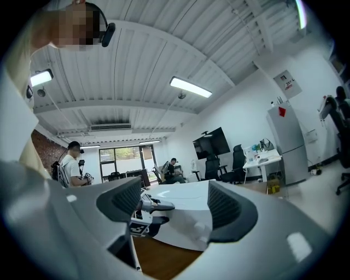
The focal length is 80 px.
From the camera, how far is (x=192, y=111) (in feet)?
11.149

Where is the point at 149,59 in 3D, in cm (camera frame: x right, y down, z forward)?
(-54.6, -161.2, 136.0)

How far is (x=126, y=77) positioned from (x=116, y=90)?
50.5 cm

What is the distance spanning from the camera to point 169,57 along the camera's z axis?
4.636 ft

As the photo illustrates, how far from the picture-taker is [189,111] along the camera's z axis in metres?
3.309

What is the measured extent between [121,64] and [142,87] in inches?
31.98

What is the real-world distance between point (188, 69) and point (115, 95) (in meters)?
2.074

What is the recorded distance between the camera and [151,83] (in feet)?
6.353

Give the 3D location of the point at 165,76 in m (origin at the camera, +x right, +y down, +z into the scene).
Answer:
(-0.238, -1.485, 1.858)

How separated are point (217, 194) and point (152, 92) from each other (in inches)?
102.71

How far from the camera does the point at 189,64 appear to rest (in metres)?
1.638

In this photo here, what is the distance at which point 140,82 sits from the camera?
1.830 m

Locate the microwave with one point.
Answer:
[188,221]

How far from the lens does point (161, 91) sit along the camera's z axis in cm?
224.1

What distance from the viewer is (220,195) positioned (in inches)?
2.42
